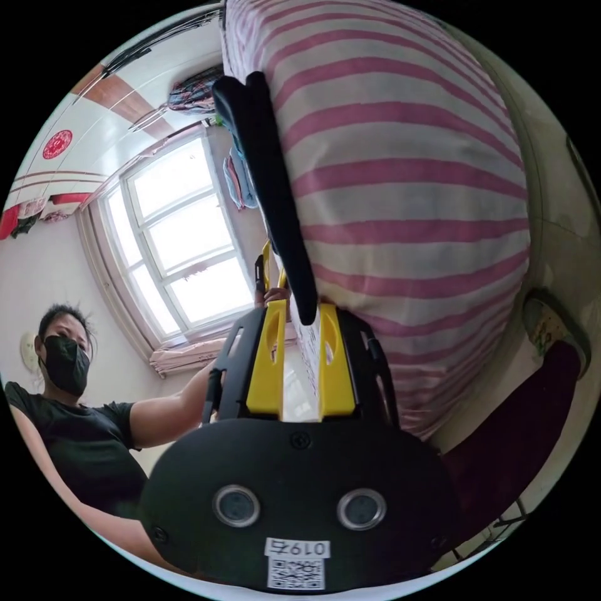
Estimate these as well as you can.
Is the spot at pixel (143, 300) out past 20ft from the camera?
Nope.
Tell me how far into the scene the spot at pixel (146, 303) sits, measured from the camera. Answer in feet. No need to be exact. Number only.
10
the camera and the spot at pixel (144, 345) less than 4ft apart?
Nope.
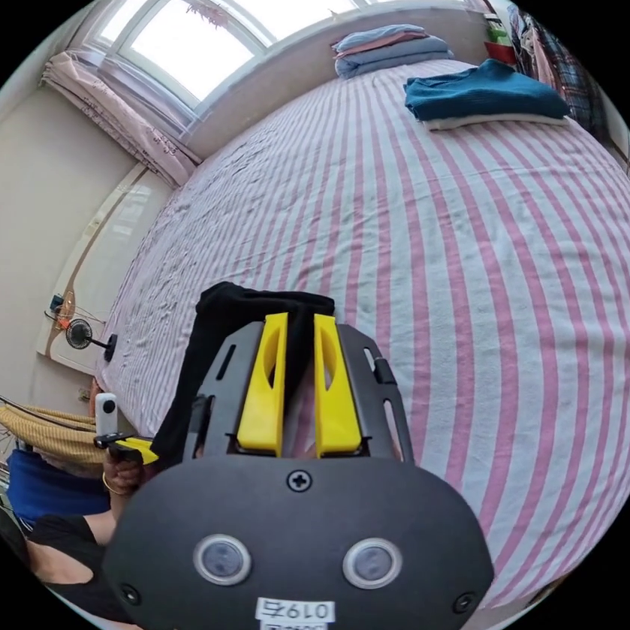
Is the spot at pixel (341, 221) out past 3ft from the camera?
Nope.
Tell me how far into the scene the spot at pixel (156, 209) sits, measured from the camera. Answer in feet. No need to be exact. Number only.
7
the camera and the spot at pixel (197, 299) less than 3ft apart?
Yep.
